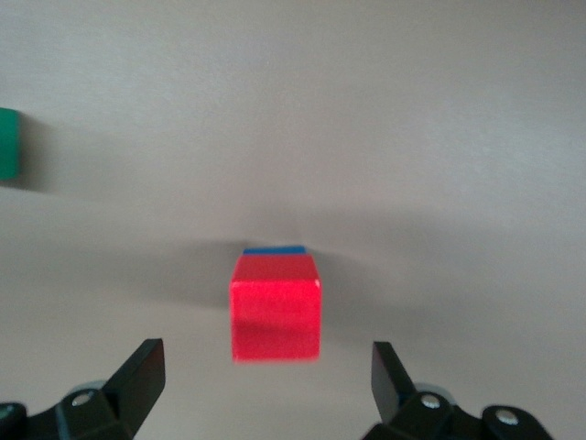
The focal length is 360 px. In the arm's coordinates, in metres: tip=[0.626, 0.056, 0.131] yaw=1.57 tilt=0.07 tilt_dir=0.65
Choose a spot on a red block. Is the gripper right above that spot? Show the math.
Red block: at (276, 289)
Where the gripper would land: (272, 310)
Error right in the picture ≈ 0.002 m
Error up in the picture ≈ 0.013 m
Picture right, in the arm's axes = (cos(yaw), sin(yaw)) = (cos(1.57), sin(1.57)) = (0.001, 1.000)
Picture up, in the arm's axes = (-sin(yaw), cos(yaw)) = (-1.000, 0.001)
Move = error right × picture right + error up × picture up = 0.002 × (0.001, 1.000) + 0.013 × (-1.000, 0.001) = (-0.013, 0.002) m
New position = tip + move = (0.626, 0.056) + (-0.013, 0.002) = (0.613, 0.058) m
Distance to move = √((-0.013)² + 0.002²) = 0.013 m
Lined up (within 0.02 m)? 0.013 < 0.02, so yes
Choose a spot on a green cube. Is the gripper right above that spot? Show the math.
Green cube: at (9, 116)
Where the gripper would land: (272, 310)
Error right in the picture ≈ -0.182 m
Error up in the picture ≈ 0.118 m
Picture right, in the arm's axes = (cos(yaw), sin(yaw)) = (cos(1.57), sin(1.57)) = (0.001, 1.000)
Picture up, in the arm's axes = (-sin(yaw), cos(yaw)) = (-1.000, 0.001)
Move = error right × picture right + error up × picture up = -0.182 × (0.001, 1.000) + 0.118 × (-1.000, 0.001) = (-0.118, -0.182) m
New position = tip + move = (0.626, 0.056) + (-0.118, -0.182) = (0.508, -0.126) m
Distance to move = √((-0.118)² + (-0.182)²) = 0.217 m
Lined up (within 0.02 m)? 0.217 ≥ 0.02, so no
